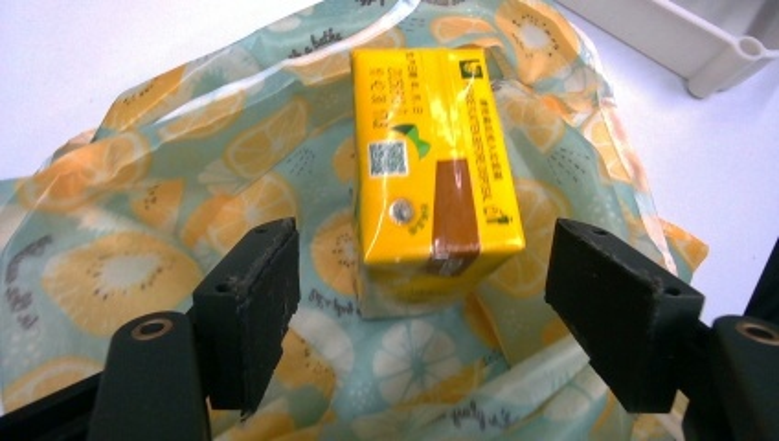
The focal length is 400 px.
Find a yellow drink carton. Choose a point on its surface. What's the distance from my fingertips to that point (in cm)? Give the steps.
Where the fingertips would meet: pixel (423, 247), depth ≈ 11.4 cm
Yellow drink carton: pixel (432, 155), depth ≈ 10.3 cm
Ahead = object depth − fingertip depth = 10.3 − 11.4 = -1.1 cm
Right of the fingertips ≈ 0.1 cm
Down from the fingertips ≈ -2.4 cm
Total distance = √(ahead² + right² + down²) = √((-1.1)² + 0.1² + (-2.4)²) = 2.6 cm
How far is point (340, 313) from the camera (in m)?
0.19
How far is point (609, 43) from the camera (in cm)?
26.2
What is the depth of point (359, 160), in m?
0.10
